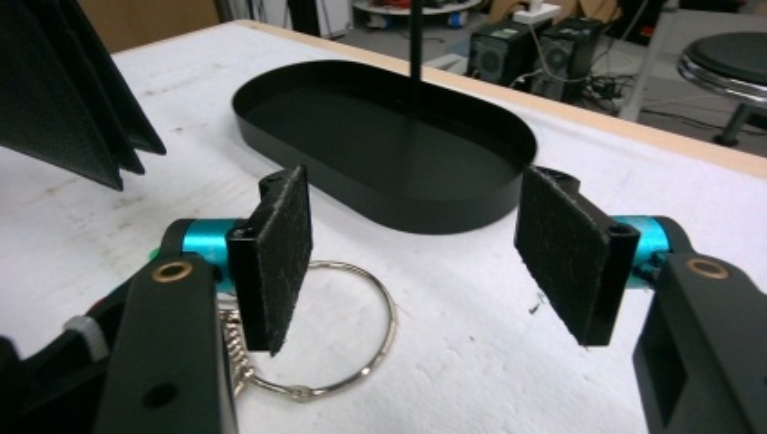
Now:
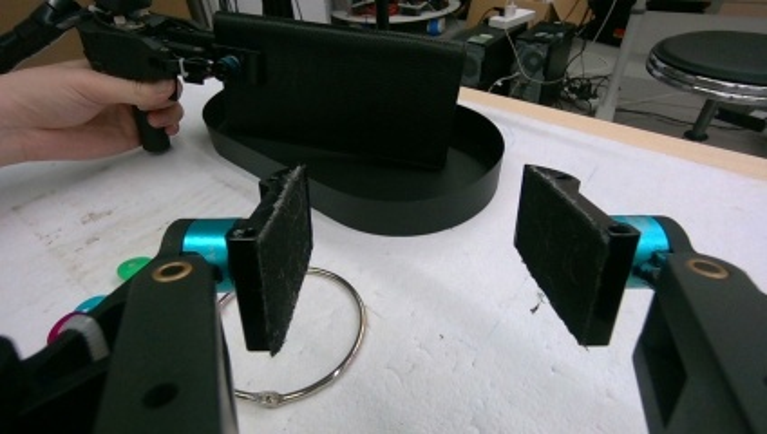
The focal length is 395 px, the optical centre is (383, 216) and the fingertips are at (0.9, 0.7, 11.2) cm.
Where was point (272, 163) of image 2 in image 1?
[300, 155]
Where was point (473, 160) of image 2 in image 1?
[502, 160]
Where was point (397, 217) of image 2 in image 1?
[426, 216]
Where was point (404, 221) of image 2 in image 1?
[433, 219]
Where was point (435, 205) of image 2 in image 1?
[464, 204]
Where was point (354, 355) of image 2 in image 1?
[383, 353]
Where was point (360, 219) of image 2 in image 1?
[389, 216]
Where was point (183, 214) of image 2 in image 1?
[212, 203]
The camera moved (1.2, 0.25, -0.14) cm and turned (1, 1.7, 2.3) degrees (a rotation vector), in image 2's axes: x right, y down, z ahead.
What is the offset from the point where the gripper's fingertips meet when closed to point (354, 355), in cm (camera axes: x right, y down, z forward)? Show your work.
In image 1: (383, 353)
Lens distortion: small
Corrected for the turn = (383, 353) rotated by (-1, -1.7, -2.3) degrees = (377, 361)
Parallax in x = 377 − 354 = 23 px
Pixels from centre = 377 − 383 = -6 px
Depth = (focal length × move right − pixels from centre × move ahead) / parallax = (395 × 1.2 − (-6) × (-0.14)) / 23 = (474 − 0.84) / 23 = 473.16 / 23 = 20.6 cm
Right of the camera = (x − centre x) × depth / focal length = (354 − 383) × 20.6 / 395 = -1.5 cm
Down from the camera = (y − centre y) × depth / focal length = (355 − 216) × 20.6 / 395 = 7.2 cm
From the fingertips = (right, down, depth) − fingertips = (-1.5, 7.2, 20.6) − (0.9, 0.7, 11.2) = (-2.4, 6.5, 9.4) cm
Between the fingers? no
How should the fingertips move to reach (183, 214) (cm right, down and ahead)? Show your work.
In image 1: (212, 203)
Lens distortion: small
Corrected for the turn = (212, 203) rotated by (-1, -1.7, -2.3) degrees = (198, 217)
Parallax in x = 198 − 183 = 15 px
Pixels from centre = 198 − 383 = -185 px
Depth = (focal length × move right − pixels from centre × move ahead) / parallax = (395 × 1.2 − (-185) × (-0.14)) / 15 = (474 − 25.9) / 15 = 448.1 / 15 = 29.9 cm
Right of the camera = (x − centre x) × depth / focal length = (183 − 383) × 29.9 / 395 = -15.1 cm
Down from the camera = (y − centre y) × depth / focal length = (214 − 216) × 29.9 / 395 = -0.2 cm
From the fingertips = (right, down, depth) − fingertips = (-15.1, -0.2, 29.9) − (0.9, 0.7, 11.2) = (-16.0, -0.9, 18.7) cm
Between the fingers? no
